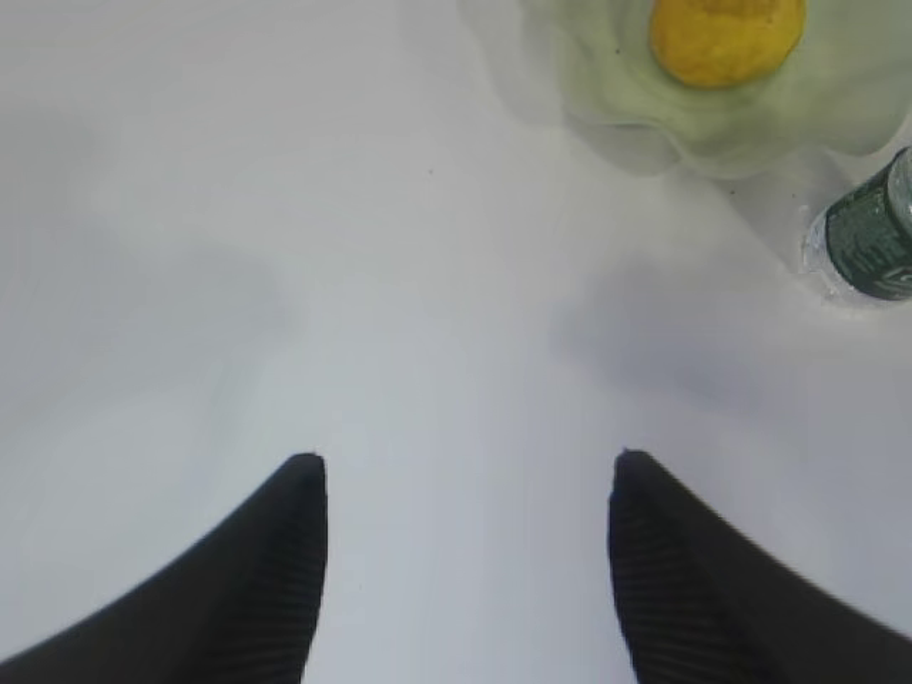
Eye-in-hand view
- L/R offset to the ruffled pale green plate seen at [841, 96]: Right 20 centimetres
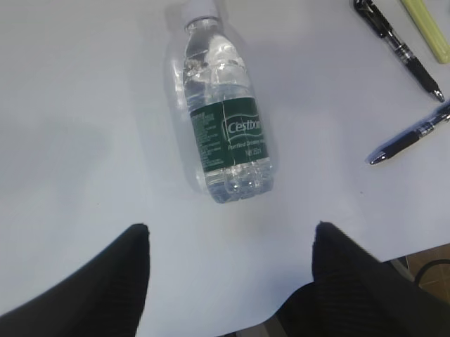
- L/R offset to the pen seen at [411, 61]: Right 18 centimetres
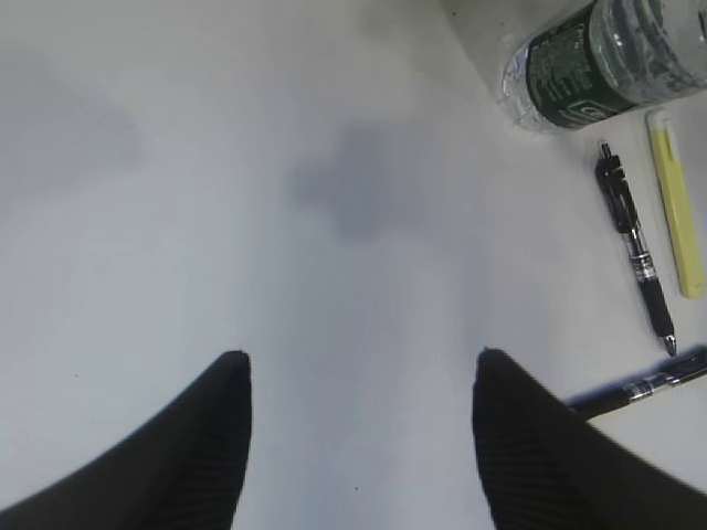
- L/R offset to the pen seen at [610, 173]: Right 16 centimetres
